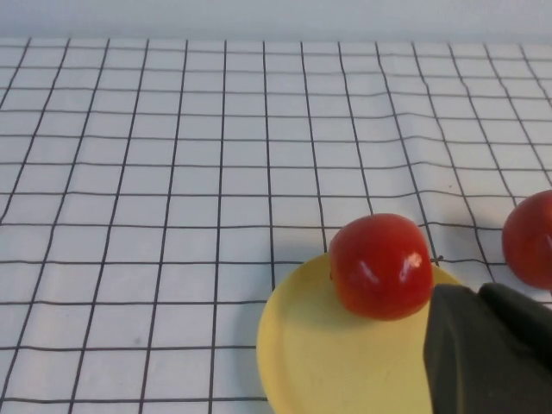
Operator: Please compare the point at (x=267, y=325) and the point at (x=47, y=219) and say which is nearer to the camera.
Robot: point at (x=267, y=325)
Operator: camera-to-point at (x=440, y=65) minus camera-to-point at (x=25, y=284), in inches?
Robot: 8
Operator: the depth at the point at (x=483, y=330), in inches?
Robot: 4
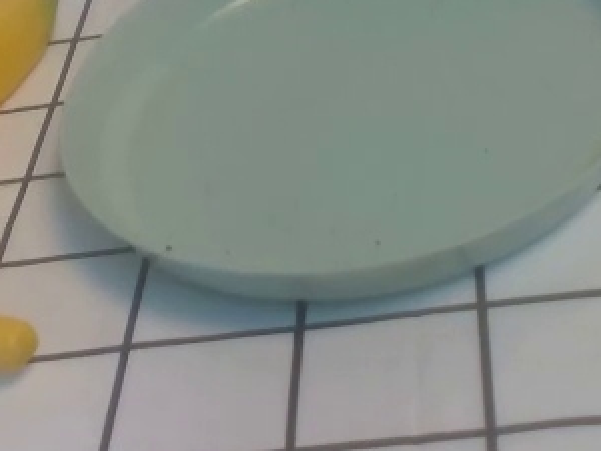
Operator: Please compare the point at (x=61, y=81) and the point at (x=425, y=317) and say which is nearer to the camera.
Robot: point at (x=425, y=317)
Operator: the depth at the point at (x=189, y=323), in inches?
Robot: 14
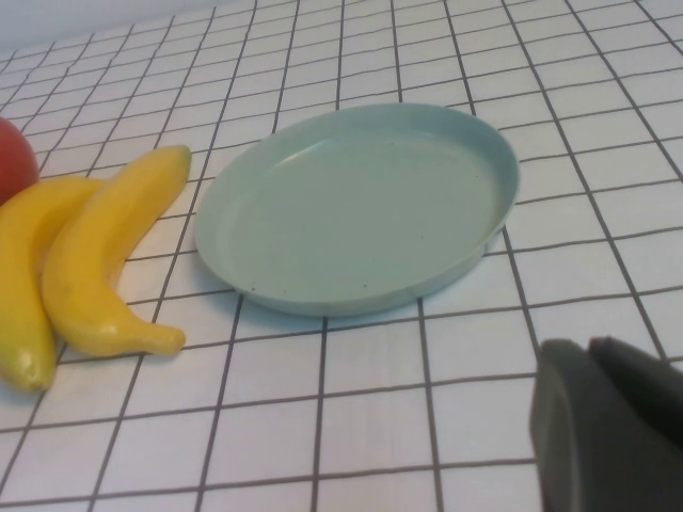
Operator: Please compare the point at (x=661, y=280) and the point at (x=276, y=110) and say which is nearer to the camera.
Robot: point at (x=661, y=280)
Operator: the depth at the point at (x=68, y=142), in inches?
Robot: 23
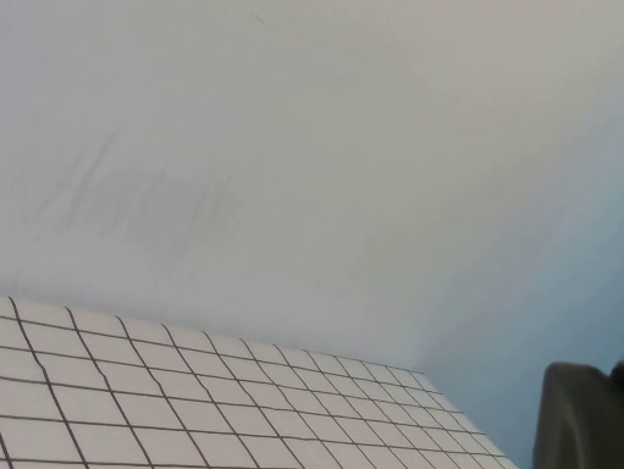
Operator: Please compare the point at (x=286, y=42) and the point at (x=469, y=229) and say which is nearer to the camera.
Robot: point at (x=286, y=42)
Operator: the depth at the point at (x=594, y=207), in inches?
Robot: 36
